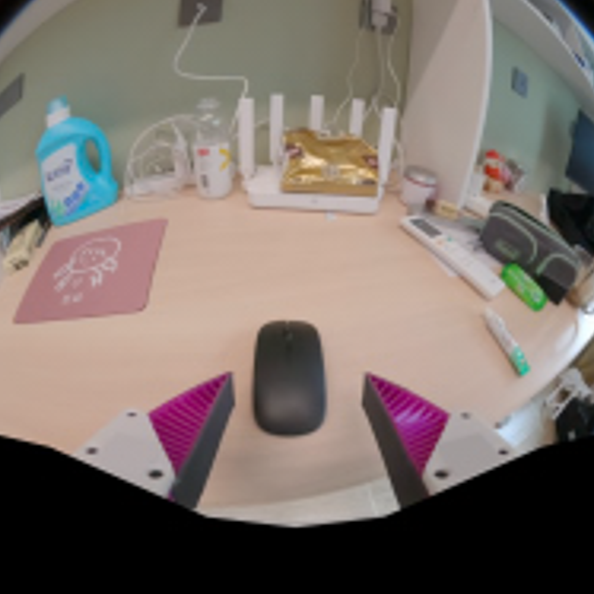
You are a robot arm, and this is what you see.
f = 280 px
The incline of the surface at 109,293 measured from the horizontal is 0 deg.
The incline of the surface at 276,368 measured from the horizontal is 5 deg.
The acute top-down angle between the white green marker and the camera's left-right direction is 72 deg.
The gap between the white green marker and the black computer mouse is 0.210 meters.
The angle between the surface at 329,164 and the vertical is 34 deg.
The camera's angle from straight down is 44 deg.
